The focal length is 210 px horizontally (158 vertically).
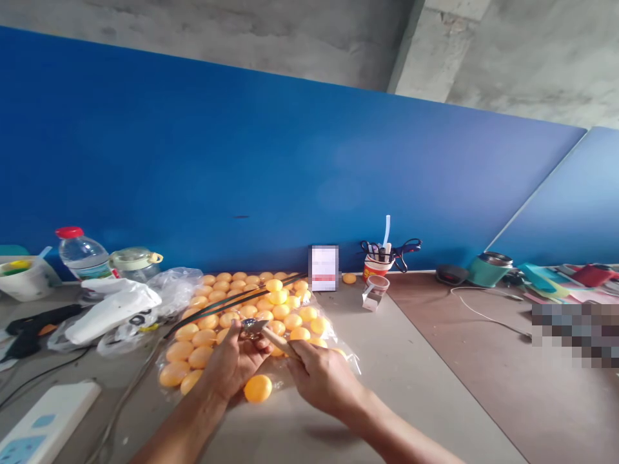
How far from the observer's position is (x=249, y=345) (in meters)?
0.347

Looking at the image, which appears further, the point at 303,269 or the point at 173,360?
the point at 303,269

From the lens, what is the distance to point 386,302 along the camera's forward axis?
1.798ft

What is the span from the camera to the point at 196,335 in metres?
0.380

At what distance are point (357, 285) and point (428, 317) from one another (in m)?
0.196

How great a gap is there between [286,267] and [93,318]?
1.328 feet

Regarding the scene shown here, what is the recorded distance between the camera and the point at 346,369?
288 millimetres

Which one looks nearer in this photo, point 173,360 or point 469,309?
point 173,360

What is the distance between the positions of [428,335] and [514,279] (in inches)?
20.70

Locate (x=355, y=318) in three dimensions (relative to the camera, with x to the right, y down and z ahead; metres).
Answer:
(0.110, 0.272, 0.488)

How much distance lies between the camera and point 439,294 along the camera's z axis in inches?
24.09

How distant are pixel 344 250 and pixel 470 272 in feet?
1.452

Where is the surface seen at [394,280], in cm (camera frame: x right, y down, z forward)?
(26.8, 20.3, 65.0)

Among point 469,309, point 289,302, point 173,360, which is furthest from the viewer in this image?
point 469,309

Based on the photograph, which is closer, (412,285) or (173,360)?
(173,360)

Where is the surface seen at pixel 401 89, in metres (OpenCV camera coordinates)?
(0.793, -1.630, 1.787)

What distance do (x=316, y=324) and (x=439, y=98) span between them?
2.634 metres

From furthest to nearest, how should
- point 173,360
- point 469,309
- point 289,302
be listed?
point 469,309 > point 289,302 > point 173,360

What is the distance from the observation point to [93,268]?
0.433 meters

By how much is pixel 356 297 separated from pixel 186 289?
0.422m

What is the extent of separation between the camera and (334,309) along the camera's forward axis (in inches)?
20.08

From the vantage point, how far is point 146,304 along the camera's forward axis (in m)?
0.400

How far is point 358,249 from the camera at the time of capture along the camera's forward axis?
585 millimetres
